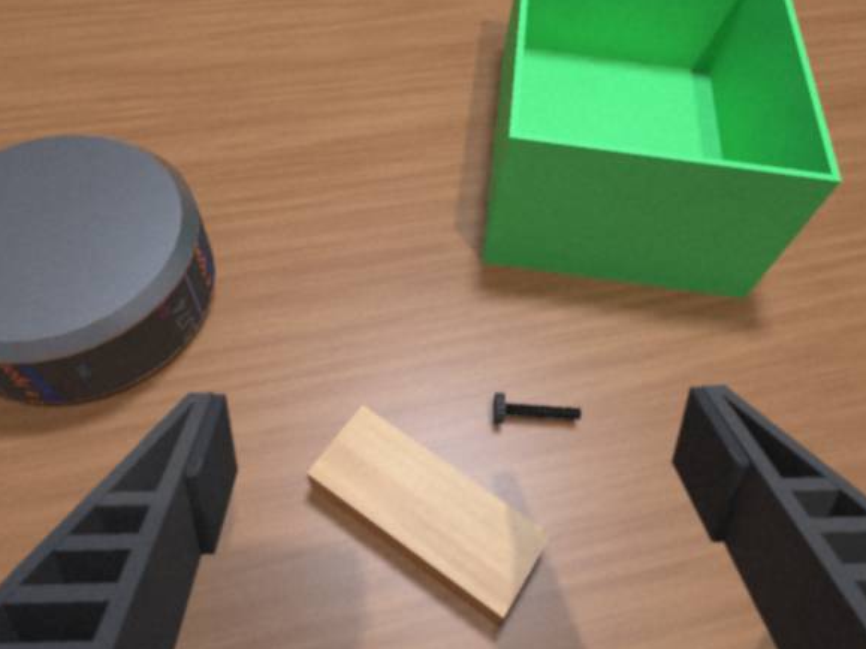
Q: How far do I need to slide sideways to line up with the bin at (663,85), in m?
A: Close to 0.11 meters right.
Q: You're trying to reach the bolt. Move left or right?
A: Right, no doubt.
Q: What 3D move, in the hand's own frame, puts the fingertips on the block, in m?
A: Move the gripper 0.00 meters left, 0.07 meters down and 0.05 meters forward.
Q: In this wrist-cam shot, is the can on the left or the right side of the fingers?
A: The can? left.
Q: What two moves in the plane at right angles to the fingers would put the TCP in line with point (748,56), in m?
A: Shift 0.13 meters right and 0.02 meters up.
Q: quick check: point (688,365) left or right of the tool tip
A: Confirmed: right.
